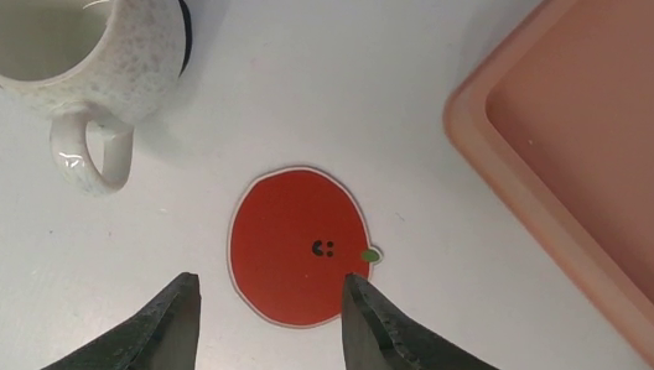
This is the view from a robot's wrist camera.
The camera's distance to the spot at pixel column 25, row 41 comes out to 0.259 m.
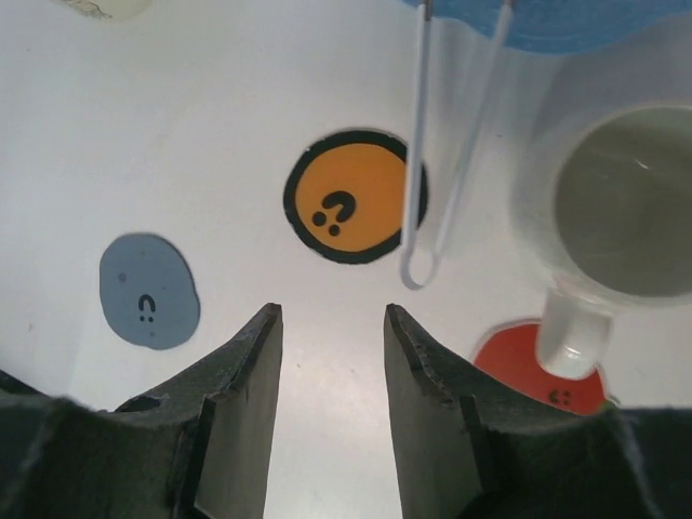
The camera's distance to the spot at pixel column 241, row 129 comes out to 0.305 m.
